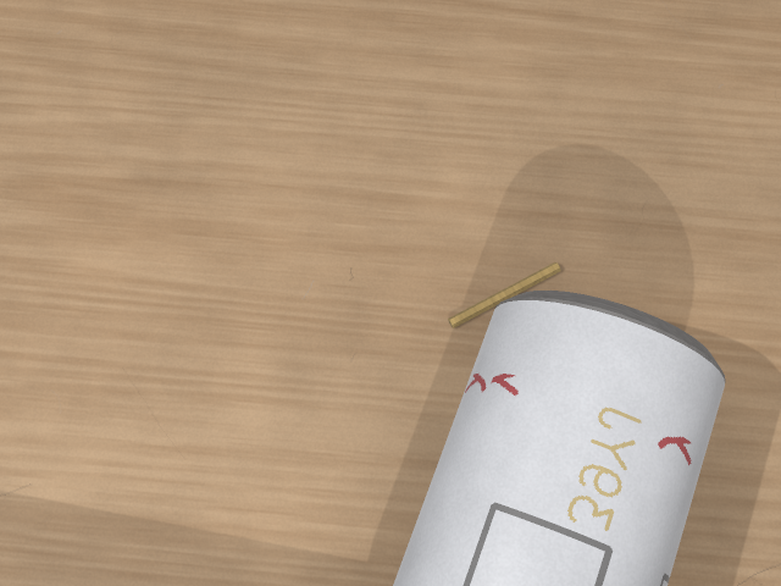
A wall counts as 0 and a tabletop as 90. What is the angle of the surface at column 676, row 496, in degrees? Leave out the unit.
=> 42
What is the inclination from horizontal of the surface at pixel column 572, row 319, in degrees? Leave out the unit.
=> 25
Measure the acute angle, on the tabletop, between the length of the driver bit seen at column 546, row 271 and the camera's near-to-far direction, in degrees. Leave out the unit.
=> 61
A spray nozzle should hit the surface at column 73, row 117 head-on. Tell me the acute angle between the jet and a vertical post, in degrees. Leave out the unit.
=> 0
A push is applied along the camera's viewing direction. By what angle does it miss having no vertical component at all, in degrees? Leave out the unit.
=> 74
